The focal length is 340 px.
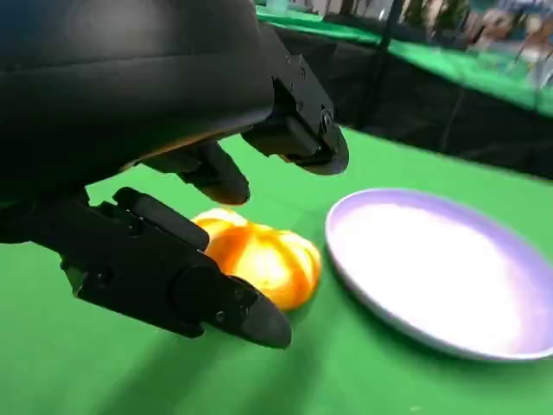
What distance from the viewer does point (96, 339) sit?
0.641 ft

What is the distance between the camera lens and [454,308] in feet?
0.829

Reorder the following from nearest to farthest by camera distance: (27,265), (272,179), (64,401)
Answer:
(64,401), (27,265), (272,179)

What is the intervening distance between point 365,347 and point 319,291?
0.051 m

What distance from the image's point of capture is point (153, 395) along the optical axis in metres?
0.173

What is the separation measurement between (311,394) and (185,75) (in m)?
0.178

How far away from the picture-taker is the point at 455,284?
10.91 inches

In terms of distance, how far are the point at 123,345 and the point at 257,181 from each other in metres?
0.227

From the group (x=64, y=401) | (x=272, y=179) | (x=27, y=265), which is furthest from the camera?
(x=272, y=179)

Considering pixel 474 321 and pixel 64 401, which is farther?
pixel 474 321

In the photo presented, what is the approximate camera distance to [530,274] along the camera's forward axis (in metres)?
0.298

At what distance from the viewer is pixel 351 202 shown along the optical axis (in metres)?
0.334

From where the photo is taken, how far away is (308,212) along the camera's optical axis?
13.55 inches

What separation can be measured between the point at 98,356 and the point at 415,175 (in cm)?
41.2

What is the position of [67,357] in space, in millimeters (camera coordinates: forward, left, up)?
(184, 117, -82)

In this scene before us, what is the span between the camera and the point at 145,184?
0.348m

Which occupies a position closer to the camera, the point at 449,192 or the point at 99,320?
the point at 99,320

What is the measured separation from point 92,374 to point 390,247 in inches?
9.49

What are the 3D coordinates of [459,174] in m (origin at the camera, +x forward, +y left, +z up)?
(0.483, -0.254, 0.050)

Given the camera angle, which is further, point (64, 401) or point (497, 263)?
point (497, 263)

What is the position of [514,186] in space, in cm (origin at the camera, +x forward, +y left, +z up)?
(48.1, -33.3, 3.2)

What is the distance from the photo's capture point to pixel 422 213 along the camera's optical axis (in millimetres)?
359

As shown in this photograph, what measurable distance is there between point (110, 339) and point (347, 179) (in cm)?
30.7
